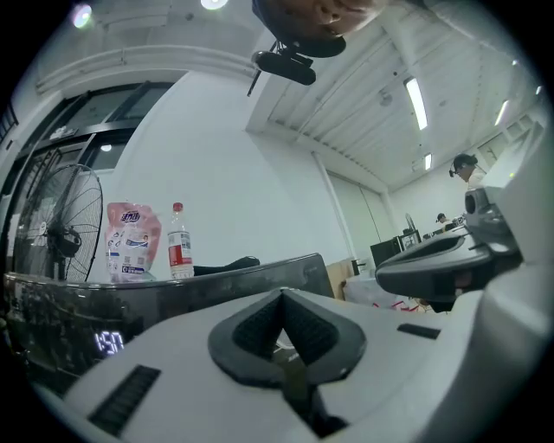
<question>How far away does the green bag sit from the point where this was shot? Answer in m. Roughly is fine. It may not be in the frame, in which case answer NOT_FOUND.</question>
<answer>NOT_FOUND</answer>
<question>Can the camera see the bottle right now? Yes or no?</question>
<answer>Yes</answer>
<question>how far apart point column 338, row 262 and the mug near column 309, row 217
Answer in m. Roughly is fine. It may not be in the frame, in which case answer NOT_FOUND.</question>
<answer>NOT_FOUND</answer>
